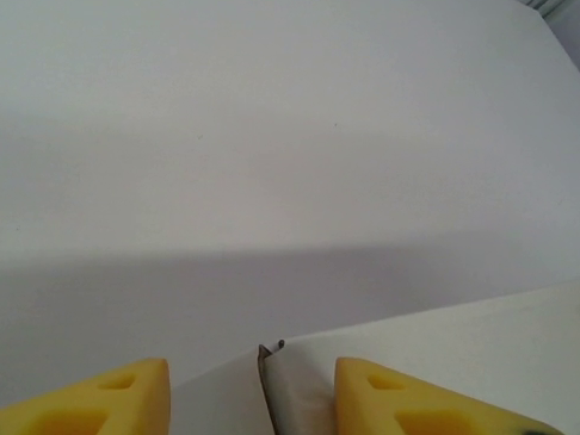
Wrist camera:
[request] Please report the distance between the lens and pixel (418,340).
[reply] 12.2 centimeters
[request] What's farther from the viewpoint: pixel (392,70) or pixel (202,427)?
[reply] Pixel (392,70)
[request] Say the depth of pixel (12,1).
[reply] 22.0 centimeters
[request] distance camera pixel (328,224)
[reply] 26.7 centimeters
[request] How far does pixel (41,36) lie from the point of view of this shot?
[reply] 22.0 centimeters
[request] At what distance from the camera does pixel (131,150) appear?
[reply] 21.8 centimeters
